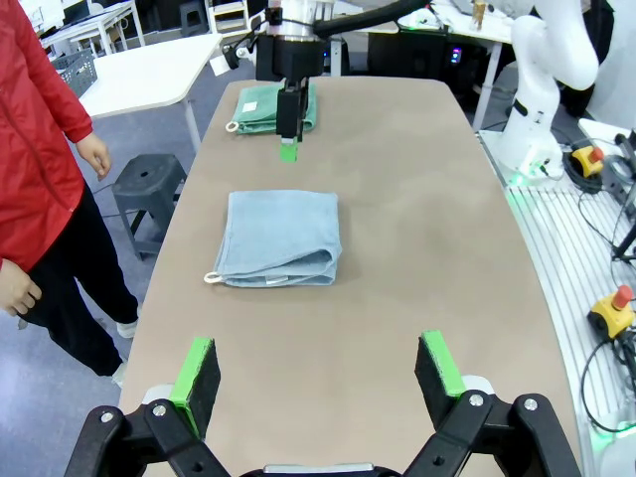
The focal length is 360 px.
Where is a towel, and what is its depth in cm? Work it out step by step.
Position in the image: (281, 238)
Edge pixels: (223, 238), (339, 238)
Size in the image = 339 - 223 = 116 px
Physical size ≈ 18.1 cm
Distance = focal length × physical size / size in the image = 360 × 18.1 / 116 = 56.2 cm
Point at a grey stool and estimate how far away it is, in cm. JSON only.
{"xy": [144, 188], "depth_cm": 133.1}
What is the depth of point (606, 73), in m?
2.144
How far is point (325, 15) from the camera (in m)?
0.391
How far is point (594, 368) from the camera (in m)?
0.515
